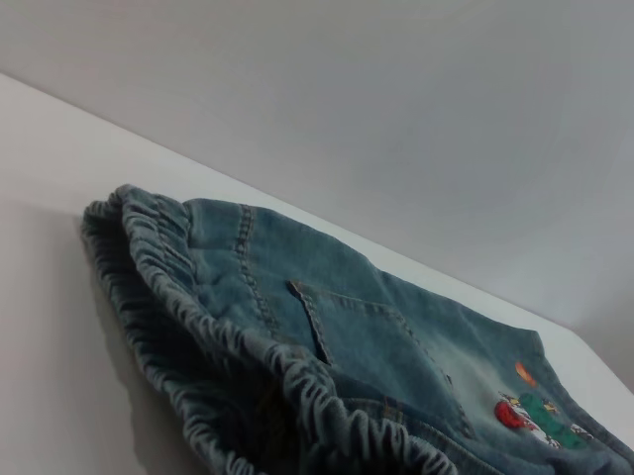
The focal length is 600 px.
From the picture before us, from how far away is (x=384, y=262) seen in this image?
52.3 cm

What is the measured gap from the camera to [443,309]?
0.507 meters

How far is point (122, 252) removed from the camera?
25.3 centimetres

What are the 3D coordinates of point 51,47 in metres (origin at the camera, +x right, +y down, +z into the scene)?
(-0.141, -0.105, 0.332)

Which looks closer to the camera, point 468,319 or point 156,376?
point 156,376

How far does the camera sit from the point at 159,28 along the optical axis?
343mm

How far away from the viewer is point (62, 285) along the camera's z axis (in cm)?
23.3

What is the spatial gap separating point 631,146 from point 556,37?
18.6cm

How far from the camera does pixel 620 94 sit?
50.6cm

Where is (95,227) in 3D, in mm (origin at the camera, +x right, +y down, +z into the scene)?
(-93, -6, 263)

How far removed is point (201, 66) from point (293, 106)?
7.0 centimetres

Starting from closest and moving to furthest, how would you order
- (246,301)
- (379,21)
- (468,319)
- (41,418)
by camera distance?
(41,418), (246,301), (379,21), (468,319)

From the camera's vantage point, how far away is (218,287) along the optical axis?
266 millimetres

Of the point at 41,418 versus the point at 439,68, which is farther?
the point at 439,68

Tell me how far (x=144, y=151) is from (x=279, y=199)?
0.415ft

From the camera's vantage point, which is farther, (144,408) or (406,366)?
(406,366)

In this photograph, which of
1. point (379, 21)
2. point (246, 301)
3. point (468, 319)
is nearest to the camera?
point (246, 301)

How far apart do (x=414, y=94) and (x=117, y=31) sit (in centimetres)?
20.5

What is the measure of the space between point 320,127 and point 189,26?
0.391 ft

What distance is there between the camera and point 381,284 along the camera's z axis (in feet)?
1.388

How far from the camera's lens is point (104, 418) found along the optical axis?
198mm

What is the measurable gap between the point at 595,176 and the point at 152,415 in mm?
504

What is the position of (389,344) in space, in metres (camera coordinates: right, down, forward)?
(0.049, 0.064, 0.372)
